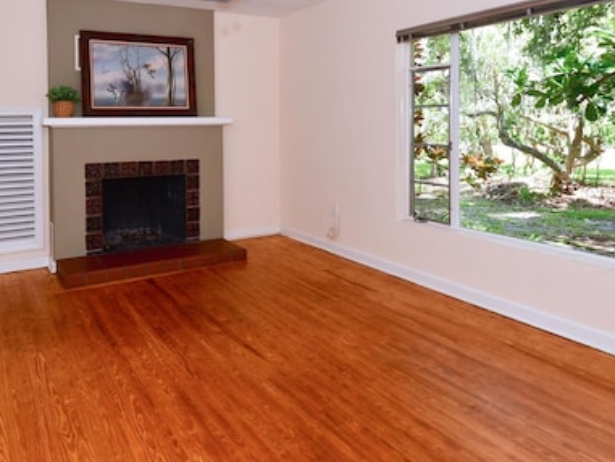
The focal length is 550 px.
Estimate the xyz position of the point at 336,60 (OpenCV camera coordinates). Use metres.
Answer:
(0.28, -1.68, 5.34)

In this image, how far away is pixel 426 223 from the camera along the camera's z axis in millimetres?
4648

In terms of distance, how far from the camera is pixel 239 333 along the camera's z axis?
3.55m

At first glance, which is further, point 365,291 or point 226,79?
point 226,79

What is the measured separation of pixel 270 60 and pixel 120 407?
457 centimetres

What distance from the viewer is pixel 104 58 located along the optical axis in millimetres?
4972

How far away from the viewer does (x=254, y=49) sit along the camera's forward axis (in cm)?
604

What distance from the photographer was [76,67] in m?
4.89

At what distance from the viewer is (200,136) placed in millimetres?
5564

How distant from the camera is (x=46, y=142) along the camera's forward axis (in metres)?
4.90

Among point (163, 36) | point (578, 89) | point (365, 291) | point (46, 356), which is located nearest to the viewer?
point (46, 356)

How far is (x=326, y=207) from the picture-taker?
573cm

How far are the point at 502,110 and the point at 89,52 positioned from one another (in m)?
3.64

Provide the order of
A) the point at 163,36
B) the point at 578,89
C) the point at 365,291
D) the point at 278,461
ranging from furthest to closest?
the point at 163,36 → the point at 365,291 → the point at 578,89 → the point at 278,461

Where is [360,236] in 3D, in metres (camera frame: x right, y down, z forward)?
(0.49, 0.04, 5.29)

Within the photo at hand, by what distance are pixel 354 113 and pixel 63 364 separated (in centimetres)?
336

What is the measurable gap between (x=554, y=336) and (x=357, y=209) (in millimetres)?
2152

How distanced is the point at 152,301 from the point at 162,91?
91.1 inches

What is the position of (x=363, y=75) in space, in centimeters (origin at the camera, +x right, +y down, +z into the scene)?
(51, -143, 501)

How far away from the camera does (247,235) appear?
20.8 feet

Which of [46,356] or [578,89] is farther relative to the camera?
[578,89]

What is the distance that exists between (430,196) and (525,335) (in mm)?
1435
